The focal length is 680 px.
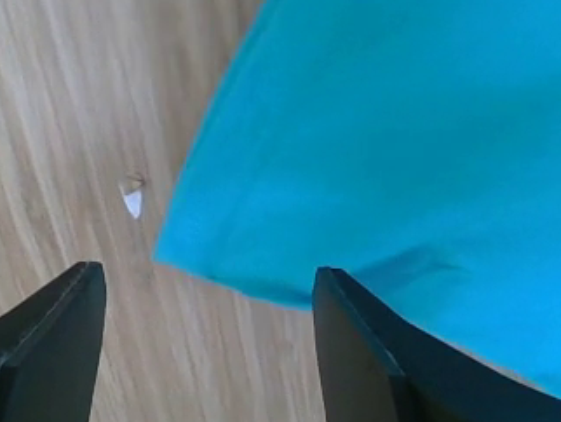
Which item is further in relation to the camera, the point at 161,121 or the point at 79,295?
the point at 161,121

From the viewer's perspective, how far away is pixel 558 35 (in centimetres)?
17.9

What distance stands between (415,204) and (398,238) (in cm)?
1.2

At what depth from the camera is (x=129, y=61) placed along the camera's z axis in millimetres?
181

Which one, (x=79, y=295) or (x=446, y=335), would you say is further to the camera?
(x=446, y=335)

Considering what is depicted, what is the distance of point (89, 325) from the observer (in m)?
0.132

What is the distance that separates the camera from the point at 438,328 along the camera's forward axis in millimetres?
223

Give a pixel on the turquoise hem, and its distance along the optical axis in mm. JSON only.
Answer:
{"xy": [493, 79], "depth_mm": 184}

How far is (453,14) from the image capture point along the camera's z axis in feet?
0.575

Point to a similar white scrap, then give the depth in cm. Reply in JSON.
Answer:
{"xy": [133, 194], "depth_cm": 19.9}

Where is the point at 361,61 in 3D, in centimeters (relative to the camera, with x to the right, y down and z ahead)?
(2.1, -3.9, 18.1)

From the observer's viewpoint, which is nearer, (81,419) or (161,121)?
(81,419)

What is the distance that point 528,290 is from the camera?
0.217m

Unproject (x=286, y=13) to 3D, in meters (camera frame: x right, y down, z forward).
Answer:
(0.001, -0.051, 0.174)

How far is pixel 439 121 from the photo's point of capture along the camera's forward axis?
18.9 cm

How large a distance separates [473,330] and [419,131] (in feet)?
0.237

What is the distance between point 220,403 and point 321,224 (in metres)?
0.079

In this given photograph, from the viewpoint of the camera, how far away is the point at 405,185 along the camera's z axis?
19.8 cm

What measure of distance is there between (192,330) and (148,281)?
0.023 meters
